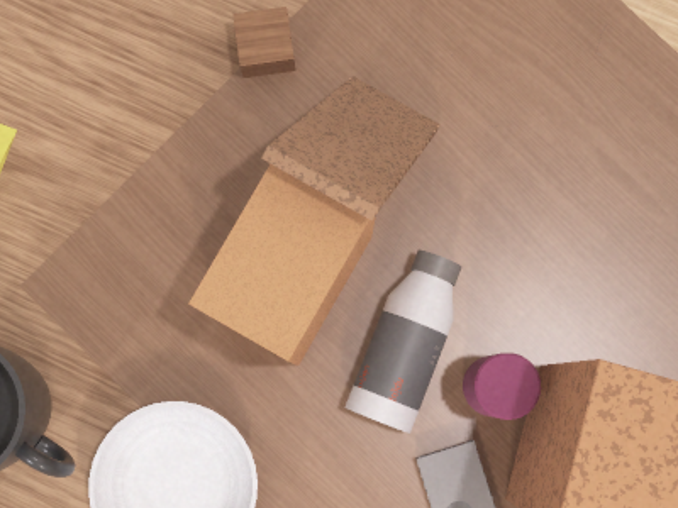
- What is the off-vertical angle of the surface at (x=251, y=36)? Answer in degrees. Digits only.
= 90
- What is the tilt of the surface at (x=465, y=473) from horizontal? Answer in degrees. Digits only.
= 0
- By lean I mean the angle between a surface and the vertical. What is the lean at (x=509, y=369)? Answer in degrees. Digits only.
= 90
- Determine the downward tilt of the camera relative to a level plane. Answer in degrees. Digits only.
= 85
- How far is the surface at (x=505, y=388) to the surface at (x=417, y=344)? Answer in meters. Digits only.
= 0.071
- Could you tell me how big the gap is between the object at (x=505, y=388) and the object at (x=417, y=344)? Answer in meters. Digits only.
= 0.020
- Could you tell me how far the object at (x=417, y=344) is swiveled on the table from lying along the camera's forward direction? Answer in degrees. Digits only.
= 24
